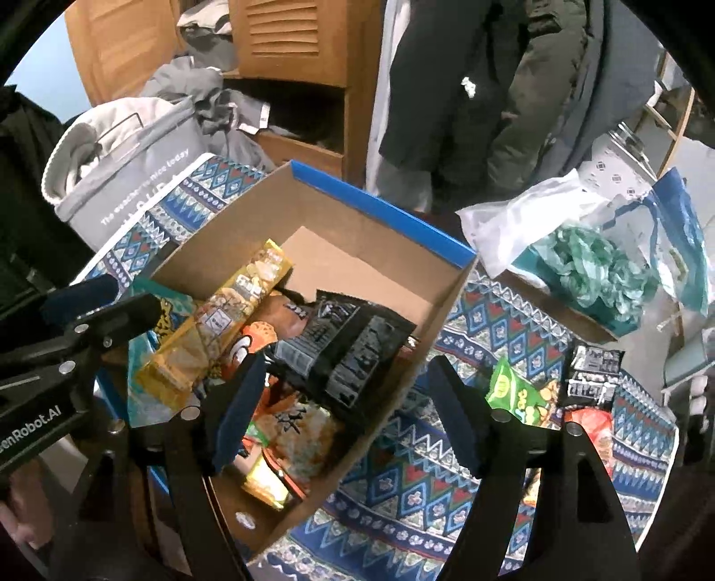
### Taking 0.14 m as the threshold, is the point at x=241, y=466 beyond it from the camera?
Yes.

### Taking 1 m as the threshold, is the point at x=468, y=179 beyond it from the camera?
No.

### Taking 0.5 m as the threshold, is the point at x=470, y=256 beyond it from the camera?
No.

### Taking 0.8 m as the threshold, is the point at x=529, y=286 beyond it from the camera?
No.

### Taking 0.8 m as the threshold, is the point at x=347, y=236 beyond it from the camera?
No.

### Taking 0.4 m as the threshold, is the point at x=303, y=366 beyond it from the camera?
No.

